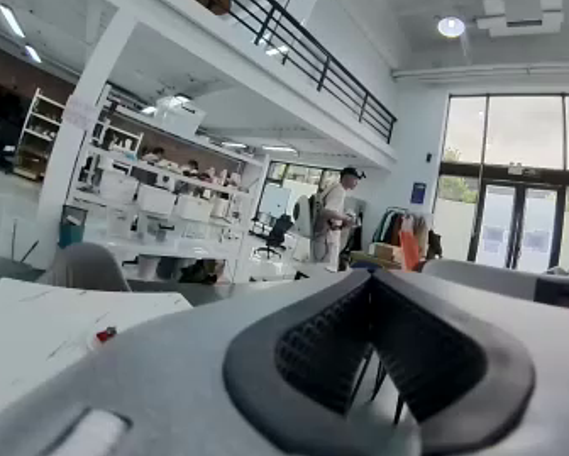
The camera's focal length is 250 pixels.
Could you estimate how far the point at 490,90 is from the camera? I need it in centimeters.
That's 374.9 cm.
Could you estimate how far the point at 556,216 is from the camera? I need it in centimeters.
That's 309.0 cm.
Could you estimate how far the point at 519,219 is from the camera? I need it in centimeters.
That's 362.7 cm.
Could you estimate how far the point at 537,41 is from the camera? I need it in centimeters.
That's 251.6 cm.
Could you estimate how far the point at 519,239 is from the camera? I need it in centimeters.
That's 364.3 cm.
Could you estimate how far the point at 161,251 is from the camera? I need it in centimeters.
That's 289.2 cm.
